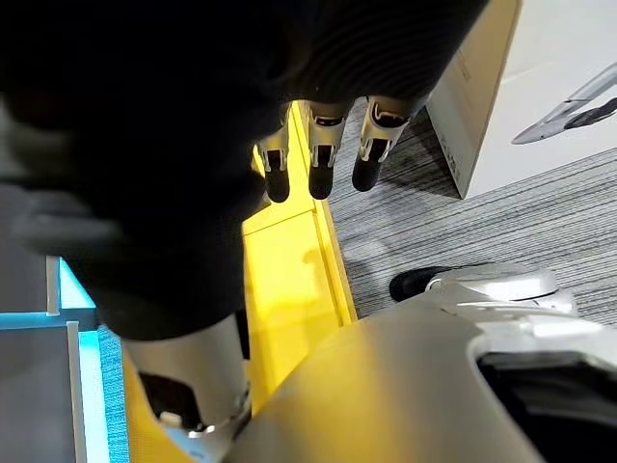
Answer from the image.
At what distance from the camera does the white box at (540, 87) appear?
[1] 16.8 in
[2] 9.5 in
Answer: 2
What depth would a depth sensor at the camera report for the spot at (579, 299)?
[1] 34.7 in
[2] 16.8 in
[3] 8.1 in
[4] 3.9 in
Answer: 2
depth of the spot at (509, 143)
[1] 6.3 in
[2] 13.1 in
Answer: 2
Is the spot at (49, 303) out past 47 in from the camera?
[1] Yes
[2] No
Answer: 2
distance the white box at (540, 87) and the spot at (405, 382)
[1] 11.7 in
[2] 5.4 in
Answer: 1
